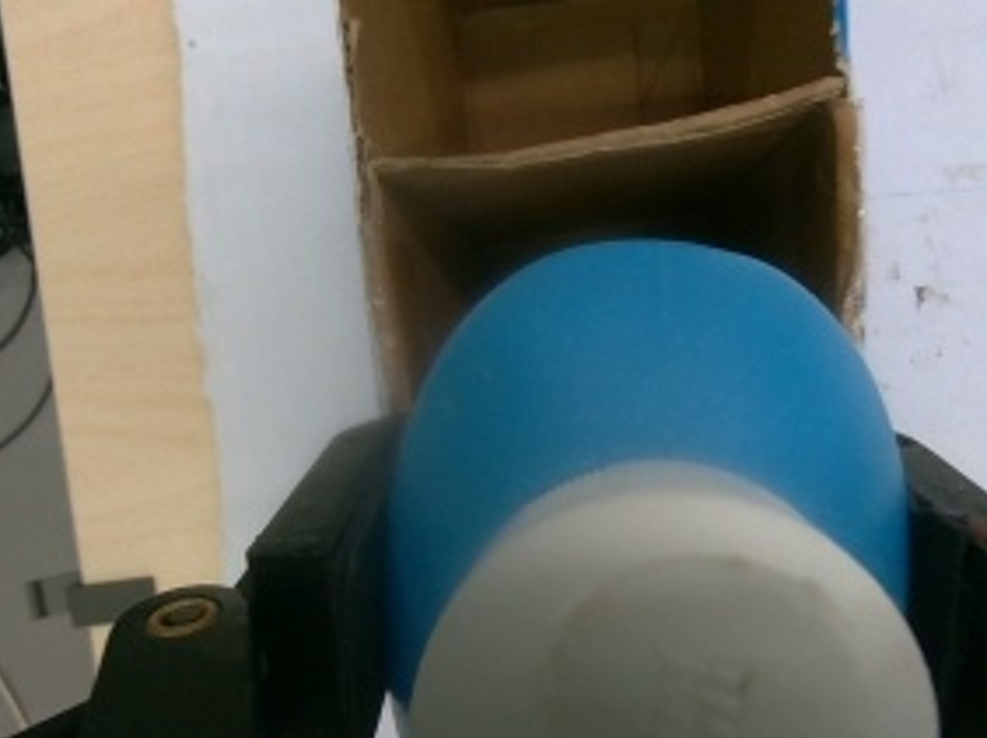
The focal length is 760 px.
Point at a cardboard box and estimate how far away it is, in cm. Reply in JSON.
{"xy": [572, 120], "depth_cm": 30.4}
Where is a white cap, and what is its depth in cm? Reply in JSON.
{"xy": [673, 687], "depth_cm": 5.5}
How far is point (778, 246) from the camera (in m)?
0.200
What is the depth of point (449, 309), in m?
0.220
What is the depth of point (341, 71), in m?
0.318
